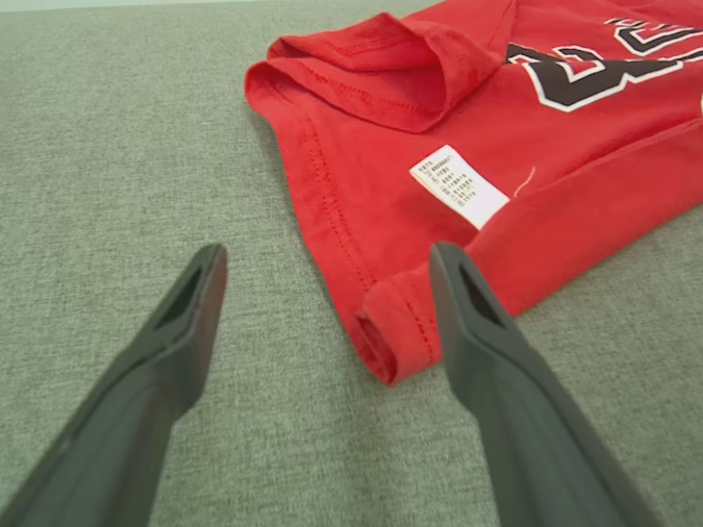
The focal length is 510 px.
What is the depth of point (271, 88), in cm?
23.6
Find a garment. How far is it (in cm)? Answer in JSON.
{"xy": [614, 90], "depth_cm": 24.7}
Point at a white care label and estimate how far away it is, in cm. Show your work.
Pixel: (443, 173)
Endpoints: (426, 157), (491, 216)
Apparent span = sqrt((491 - 426)^2 + (216 - 157)^2) = 88 px
Physical span ≈ 3.1 cm
Depth = focal length * physical span / apparent span = 510 * 3.1 / 88 = 18.0 cm
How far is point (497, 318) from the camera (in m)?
0.085
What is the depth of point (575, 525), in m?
0.056
